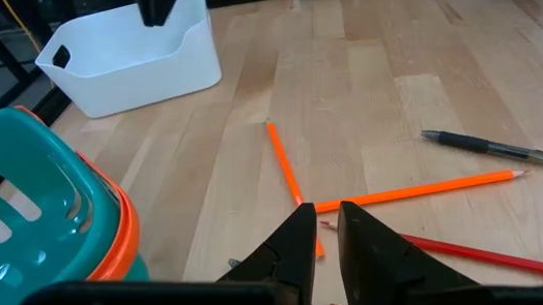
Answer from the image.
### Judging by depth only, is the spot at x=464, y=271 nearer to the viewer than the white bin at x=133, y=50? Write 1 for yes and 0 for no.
1

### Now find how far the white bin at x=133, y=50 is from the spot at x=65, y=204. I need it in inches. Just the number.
11

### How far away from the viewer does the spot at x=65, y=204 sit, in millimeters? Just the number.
320

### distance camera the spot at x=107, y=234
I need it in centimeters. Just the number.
17

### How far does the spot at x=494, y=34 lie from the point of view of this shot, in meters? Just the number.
0.39

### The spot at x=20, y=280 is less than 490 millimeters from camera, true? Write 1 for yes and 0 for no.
1

